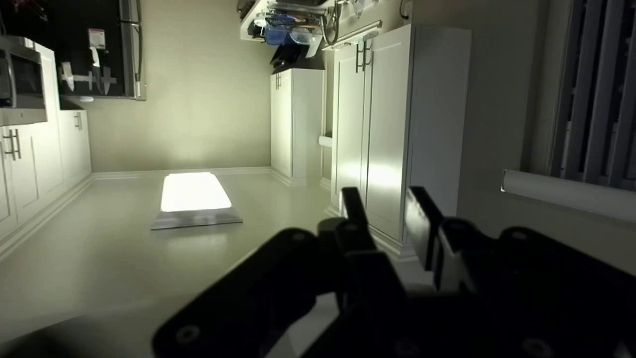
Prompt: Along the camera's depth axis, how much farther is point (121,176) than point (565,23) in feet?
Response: ~6.8 feet

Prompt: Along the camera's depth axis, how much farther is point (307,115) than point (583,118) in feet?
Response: ~6.6 feet

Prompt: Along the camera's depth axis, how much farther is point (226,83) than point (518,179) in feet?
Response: ~7.0 feet

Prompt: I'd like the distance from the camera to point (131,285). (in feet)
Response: ~4.8 feet

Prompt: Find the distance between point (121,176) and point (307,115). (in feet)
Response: ~5.9 feet

